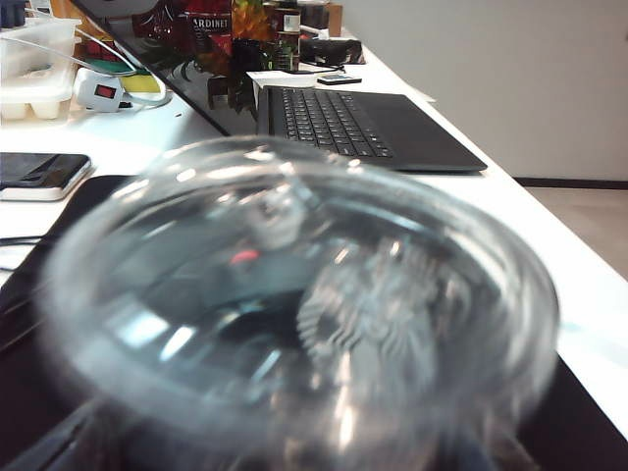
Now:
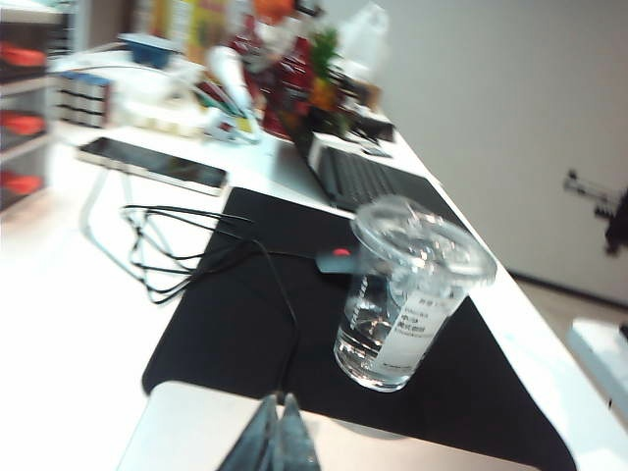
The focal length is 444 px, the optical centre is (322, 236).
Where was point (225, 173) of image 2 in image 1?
[87, 159]
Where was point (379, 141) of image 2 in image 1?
[345, 67]
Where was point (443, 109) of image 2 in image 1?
[424, 16]
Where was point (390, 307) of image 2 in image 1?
out of view
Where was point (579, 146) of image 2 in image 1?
[587, 21]
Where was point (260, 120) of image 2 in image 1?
hidden
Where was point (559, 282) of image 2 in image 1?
[592, 179]
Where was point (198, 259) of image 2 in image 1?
out of view
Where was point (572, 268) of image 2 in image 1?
[604, 160]
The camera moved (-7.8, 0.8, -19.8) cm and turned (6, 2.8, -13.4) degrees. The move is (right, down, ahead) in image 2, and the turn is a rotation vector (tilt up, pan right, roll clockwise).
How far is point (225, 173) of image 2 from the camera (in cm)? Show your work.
Match in image 1: (87, 159)
Lens distortion: small
Corrected for the turn = (87, 159) rotated by (-6, -2.8, 13.4) degrees = (83, 149)
Disparity in x = 83 − 225 = -142 px
Pixels from centre = 83 − 322 = -239 px
Depth = (focal length × move right − pixels from centre × move ahead) ÷ disparity = (444 × (-7.8) − (-239) × (-19.8)) ÷ (-142) = (-3463.2 − 4732.2) ÷ (-142) = -8195.4 ÷ (-142) = 57.7 cm
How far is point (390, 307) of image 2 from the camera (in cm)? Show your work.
Match in image 1: out of view, so can't triangulate
Estimated depth ≈ 27.3 cm
